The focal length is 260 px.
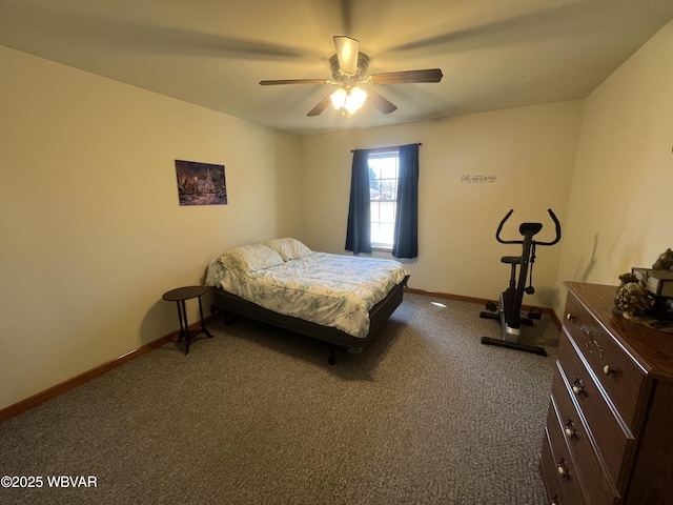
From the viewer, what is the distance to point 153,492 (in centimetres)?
134

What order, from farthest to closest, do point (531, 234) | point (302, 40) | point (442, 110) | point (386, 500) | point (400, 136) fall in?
point (400, 136)
point (442, 110)
point (531, 234)
point (302, 40)
point (386, 500)

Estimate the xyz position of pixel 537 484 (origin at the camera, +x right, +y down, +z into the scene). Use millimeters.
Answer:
(1043, 1201, 1351)

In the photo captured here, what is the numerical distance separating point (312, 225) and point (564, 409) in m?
4.02

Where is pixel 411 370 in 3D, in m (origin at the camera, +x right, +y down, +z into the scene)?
(0.66, 1.03, 2.27)

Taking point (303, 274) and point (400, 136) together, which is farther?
point (400, 136)

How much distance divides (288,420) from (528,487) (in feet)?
4.55

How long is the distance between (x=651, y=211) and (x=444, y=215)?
2088mm

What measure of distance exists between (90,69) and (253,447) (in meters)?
3.06

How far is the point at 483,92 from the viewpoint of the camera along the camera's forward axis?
8.57 feet

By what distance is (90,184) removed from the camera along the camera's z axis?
217 cm

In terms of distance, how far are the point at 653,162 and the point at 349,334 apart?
236 centimetres

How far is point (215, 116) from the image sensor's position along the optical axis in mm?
3057

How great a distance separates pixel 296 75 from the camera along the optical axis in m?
2.26

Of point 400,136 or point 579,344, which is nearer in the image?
point 579,344

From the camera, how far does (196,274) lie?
3061 mm

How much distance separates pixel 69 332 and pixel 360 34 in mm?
3153

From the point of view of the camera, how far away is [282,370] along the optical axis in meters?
2.30

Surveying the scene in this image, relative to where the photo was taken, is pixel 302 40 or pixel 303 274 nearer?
pixel 302 40

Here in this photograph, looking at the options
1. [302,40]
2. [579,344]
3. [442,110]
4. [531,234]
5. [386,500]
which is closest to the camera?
[579,344]

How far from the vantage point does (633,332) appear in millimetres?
823

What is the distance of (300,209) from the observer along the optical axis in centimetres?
466

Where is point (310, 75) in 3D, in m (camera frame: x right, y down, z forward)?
(-0.23, -1.55, 2.28)
